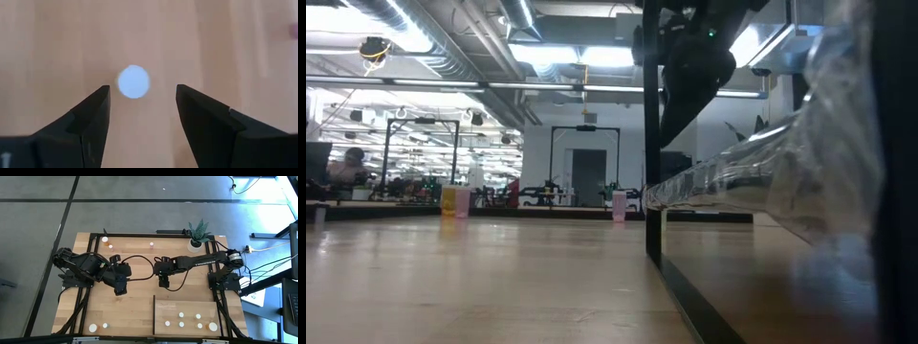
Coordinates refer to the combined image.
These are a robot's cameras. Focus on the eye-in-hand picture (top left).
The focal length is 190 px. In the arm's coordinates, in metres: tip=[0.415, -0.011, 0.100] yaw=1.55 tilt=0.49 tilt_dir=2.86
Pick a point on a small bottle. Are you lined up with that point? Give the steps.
Small bottle: pixel (133, 82)
Spot straight below the gripper: (133, 89)
Gap right in the picture: about 0.000 m
Gap up in the picture: about 0.006 m
Picture right, in the arm's axes = (cos(yaw), sin(yaw)) = (cos(1.55), sin(1.55)) = (0.021, 1.000)
Picture up, in the arm's axes = (-sin(yaw), cos(yaw)) = (-1.000, 0.021)
Move = gap right * picture right + gap up * picture up = 0.000 * (0.021, 1.000) + 0.006 * (-1.000, 0.021) = (-0.006, 0.000) m
New position = tip + move = (0.415, -0.011) + (-0.006, 0.000) = (0.409, -0.011) m
Length of the move = sqrt((-0.006)^2 + 0.000^2) = 0.006 m
Lined up (within 0.02 m)? 0.006 < 0.02, so yes
